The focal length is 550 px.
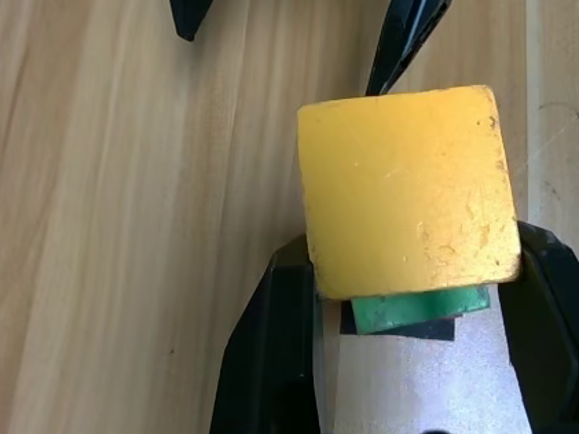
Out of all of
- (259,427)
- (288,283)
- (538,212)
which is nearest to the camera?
(259,427)

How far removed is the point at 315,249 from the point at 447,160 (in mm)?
33

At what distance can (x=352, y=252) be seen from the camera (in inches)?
4.38

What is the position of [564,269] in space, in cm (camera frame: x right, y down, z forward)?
(5.1, 1.0, 9.7)

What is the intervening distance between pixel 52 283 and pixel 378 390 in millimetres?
155

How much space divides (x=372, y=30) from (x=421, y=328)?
0.478ft

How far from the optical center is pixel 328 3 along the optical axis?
27.2cm

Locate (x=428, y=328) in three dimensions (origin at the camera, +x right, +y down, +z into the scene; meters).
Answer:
(0.061, 0.050, 0.235)

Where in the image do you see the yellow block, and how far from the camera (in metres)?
(407,186), 0.111 metres

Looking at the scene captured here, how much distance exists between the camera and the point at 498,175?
0.110m

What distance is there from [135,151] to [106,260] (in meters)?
0.053

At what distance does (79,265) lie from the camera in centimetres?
25.8

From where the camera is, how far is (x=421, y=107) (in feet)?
0.372

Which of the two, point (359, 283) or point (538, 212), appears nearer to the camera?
point (359, 283)

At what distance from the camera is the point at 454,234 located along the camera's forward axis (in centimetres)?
10.9

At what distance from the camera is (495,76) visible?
0.255 m

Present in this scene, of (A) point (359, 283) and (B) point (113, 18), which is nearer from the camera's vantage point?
(A) point (359, 283)

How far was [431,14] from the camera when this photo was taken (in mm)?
175
